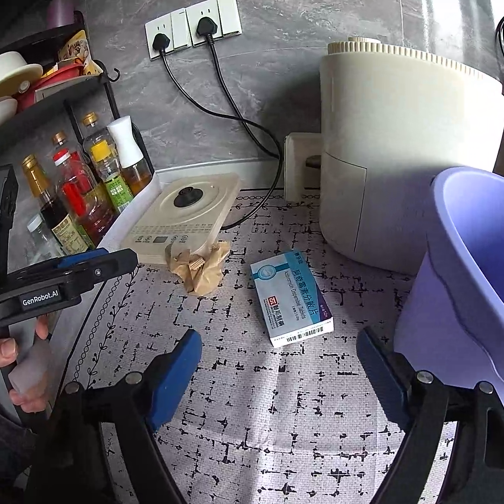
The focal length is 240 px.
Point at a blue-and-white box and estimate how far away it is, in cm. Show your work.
Position in the image: (296, 312)
Opposite edges: (261, 305), (318, 289)
Span in the image = √((318 - 261)² + (305 - 289)²) = 59 px
Real span ≈ 6.2 cm
Depth = focal length × real span / span in the image = 240 × 6.2 / 59 = 25.2 cm
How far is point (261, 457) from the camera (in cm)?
16.0
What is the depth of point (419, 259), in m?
0.24
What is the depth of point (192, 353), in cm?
9.9
